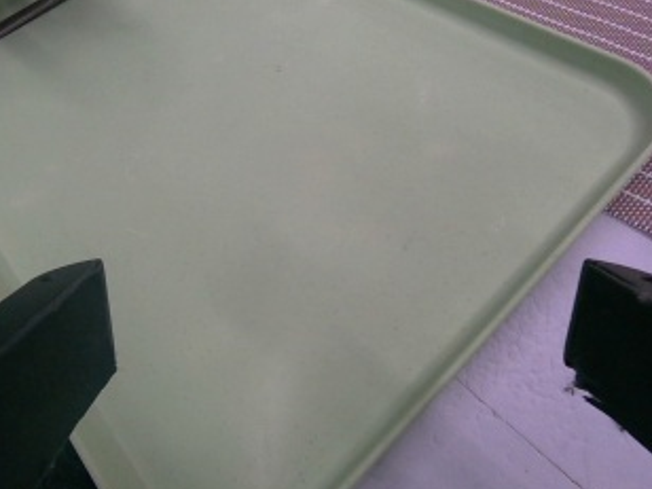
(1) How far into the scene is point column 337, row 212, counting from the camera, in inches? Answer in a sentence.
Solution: The z-distance from the camera to point column 337, row 212 is 7.9in.
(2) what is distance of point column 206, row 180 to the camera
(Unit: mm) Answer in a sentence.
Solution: The z-distance from the camera to point column 206, row 180 is 217mm.
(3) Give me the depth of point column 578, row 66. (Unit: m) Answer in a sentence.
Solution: Seen from the camera, point column 578, row 66 lies at a depth of 0.220m.
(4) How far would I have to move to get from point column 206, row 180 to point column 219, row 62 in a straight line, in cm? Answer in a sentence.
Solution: The estimated distance from point column 219, row 62 to point column 206, row 180 is 8.3cm.
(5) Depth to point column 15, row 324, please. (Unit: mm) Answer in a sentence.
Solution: From the viewpoint of this photo, point column 15, row 324 is 62mm away.
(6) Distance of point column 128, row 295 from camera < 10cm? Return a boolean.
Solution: false
